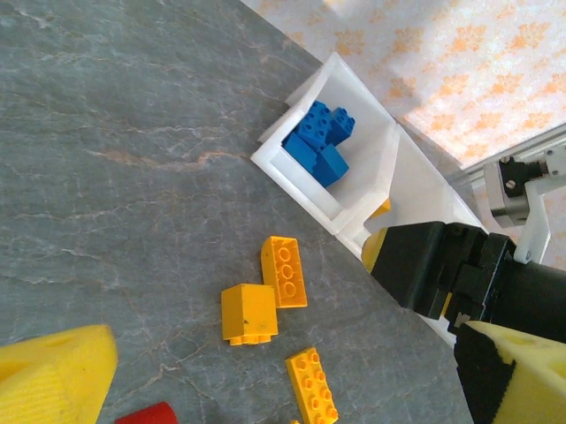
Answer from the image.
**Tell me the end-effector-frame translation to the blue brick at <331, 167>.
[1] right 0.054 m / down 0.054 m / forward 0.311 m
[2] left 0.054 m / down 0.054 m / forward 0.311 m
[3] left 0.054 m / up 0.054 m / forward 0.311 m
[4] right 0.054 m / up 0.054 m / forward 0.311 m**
1

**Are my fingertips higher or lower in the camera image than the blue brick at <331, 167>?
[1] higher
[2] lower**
2

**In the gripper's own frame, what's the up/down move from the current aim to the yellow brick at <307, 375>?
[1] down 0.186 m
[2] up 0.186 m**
1

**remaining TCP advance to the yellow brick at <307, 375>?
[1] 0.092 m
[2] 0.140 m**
2

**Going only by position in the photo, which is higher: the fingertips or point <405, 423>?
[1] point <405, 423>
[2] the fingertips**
2

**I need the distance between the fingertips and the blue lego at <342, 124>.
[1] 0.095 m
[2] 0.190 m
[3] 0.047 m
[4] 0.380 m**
4

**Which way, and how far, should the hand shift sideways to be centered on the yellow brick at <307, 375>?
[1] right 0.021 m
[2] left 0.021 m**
1

